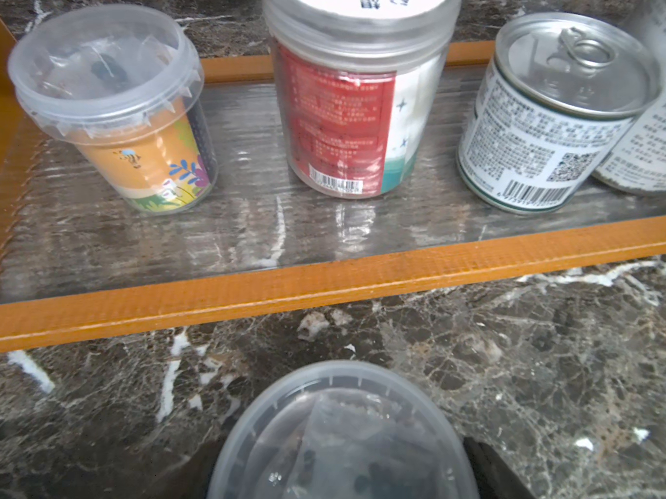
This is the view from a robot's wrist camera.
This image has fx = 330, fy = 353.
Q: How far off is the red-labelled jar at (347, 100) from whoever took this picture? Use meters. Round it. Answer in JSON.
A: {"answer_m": 0.14}
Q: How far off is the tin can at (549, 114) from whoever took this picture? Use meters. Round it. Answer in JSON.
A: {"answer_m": 0.14}
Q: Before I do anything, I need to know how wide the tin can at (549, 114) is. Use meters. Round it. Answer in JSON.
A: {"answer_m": 0.07}
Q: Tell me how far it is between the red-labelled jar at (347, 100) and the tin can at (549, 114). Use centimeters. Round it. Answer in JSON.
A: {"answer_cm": 9}
